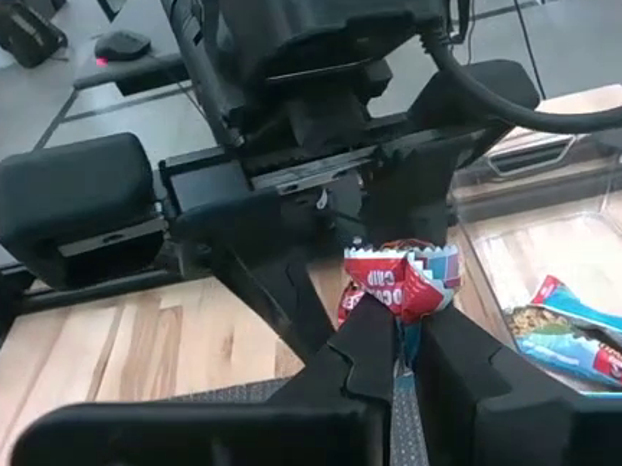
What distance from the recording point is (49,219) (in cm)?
12.3

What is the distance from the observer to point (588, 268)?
39.9cm

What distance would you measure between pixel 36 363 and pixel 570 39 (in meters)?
2.548

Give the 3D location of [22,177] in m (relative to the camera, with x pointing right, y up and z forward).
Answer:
(-0.074, 0.014, 0.126)

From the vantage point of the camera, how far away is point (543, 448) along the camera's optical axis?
41mm

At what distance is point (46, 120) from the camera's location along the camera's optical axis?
295.2 cm

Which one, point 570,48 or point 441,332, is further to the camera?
point 570,48

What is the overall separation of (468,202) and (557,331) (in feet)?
0.563

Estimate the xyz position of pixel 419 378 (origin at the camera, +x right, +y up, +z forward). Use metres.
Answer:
(0.020, -0.026, 0.084)

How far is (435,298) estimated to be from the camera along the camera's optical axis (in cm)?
9.1

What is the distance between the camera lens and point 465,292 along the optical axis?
419 mm

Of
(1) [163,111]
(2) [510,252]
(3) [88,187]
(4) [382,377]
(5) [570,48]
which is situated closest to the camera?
(4) [382,377]

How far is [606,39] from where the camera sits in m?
2.112

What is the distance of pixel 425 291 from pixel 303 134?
82 millimetres

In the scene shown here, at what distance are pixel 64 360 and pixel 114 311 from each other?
0.216ft

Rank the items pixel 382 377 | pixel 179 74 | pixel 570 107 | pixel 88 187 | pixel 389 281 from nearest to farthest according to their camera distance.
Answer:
pixel 382 377 < pixel 389 281 < pixel 88 187 < pixel 570 107 < pixel 179 74

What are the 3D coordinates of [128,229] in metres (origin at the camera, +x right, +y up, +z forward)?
(-0.054, 0.001, 0.144)

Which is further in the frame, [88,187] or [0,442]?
[0,442]

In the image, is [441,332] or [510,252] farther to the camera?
[510,252]

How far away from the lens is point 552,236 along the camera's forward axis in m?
0.433

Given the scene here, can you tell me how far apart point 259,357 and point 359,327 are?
371 mm

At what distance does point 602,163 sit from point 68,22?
14.603 ft

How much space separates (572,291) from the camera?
0.389 m
